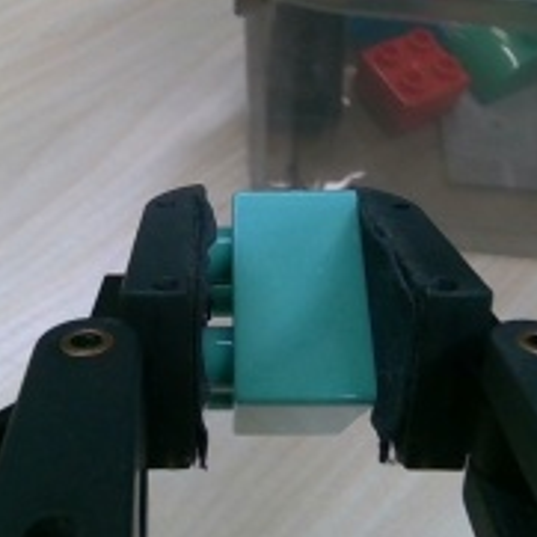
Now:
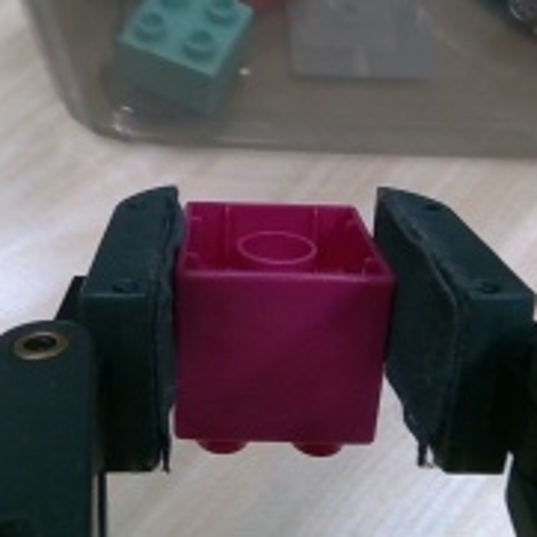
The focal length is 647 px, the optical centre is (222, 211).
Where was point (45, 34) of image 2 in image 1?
[270, 148]
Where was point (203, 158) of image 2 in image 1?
hidden
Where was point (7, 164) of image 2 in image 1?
hidden
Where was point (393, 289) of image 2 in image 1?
on the gripper
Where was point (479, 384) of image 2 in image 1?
on the gripper
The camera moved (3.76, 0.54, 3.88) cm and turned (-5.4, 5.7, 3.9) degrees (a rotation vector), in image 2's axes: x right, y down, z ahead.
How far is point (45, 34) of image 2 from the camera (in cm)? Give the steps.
Same point in image 1: (270, 148)
Lens distortion: small
Without the rotation = (270, 148) rotated by (5.4, -5.7, -3.9) degrees = (199, 85)
Parallax in x = 199 - 45 = 154 px
Pixels from centre = 199 - 222 = -23 px
Depth = (focal length × move right - pixels from centre × move ahead) / parallax = (647 × 3.76 - (-23) × 3.88) / 154 = (2432.72 - (-89.24)) / 154 = 2521.96 / 154 = 16.4 cm
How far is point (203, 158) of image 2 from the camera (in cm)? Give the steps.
Same point in image 1: hidden, so can't triangulate
Depth by eye ≈ 20.5 cm
